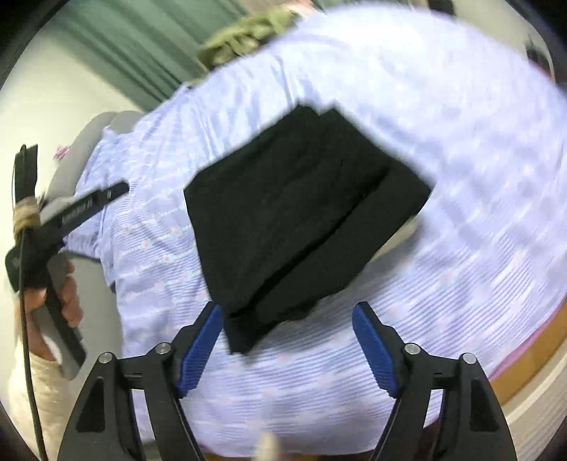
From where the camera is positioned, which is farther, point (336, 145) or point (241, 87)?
point (241, 87)

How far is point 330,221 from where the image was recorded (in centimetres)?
23.0

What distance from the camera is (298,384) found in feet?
0.865

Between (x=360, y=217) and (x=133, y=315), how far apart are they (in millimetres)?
496

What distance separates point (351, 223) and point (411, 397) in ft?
0.631

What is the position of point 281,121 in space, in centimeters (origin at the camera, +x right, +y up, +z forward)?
(-0.8, 19.9, 31.4)

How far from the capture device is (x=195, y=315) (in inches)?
14.84

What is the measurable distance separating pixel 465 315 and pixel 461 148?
0.271m

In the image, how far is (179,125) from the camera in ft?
2.001

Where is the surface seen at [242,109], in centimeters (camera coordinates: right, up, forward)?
(-12.7, 38.8, 53.5)

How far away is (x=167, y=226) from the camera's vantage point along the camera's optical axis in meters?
0.439

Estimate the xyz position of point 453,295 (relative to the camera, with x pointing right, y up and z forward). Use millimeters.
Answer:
(220, -67, 221)

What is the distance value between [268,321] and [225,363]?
16.0 cm

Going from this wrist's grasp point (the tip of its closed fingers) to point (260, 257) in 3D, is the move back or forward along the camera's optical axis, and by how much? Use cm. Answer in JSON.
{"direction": "forward", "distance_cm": 11.3}

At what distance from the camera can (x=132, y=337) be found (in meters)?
0.376

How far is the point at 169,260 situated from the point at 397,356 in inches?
18.50

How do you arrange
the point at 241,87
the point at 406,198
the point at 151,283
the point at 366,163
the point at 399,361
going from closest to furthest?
the point at 399,361
the point at 406,198
the point at 366,163
the point at 151,283
the point at 241,87

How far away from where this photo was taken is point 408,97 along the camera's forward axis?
32.5cm

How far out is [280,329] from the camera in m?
0.306

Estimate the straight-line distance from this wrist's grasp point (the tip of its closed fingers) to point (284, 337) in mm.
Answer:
198

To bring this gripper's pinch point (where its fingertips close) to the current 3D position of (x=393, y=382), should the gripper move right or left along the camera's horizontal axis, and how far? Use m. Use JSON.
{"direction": "right", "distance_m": 0.036}

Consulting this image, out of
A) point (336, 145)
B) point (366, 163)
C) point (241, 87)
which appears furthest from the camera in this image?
point (241, 87)

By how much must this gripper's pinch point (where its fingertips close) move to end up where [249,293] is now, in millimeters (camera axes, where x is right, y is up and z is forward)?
(-42, -17, 104)

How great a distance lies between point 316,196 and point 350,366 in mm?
222

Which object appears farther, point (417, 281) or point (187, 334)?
point (417, 281)

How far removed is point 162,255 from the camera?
431 millimetres
